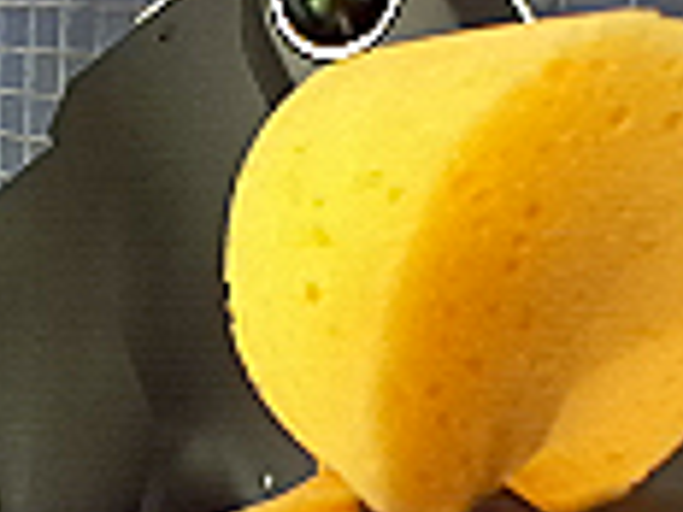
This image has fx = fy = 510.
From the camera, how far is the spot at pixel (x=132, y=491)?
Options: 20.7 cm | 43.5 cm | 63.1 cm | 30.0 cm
30.0 cm
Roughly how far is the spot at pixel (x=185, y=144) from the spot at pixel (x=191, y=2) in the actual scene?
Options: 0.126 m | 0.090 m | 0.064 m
0.064 m
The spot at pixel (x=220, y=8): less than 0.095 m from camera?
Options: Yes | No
No
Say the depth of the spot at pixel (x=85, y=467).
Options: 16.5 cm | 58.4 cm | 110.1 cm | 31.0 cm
31.0 cm
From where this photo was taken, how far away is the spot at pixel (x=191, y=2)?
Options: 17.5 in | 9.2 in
9.2 in
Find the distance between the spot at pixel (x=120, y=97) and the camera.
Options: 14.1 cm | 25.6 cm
25.6 cm
